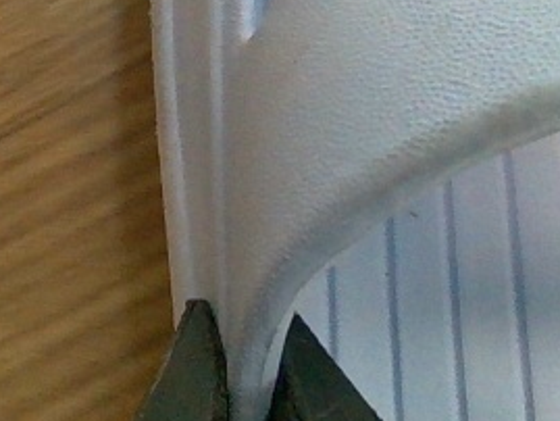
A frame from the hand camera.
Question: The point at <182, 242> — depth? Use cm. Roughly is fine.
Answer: about 11 cm

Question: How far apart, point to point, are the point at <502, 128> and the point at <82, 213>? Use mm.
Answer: about 82 mm

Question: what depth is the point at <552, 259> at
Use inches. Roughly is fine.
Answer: about 6 in

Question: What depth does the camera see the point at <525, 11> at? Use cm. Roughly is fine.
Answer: about 7 cm

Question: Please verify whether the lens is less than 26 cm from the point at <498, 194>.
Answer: yep

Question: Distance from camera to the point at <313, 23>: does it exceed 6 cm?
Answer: yep

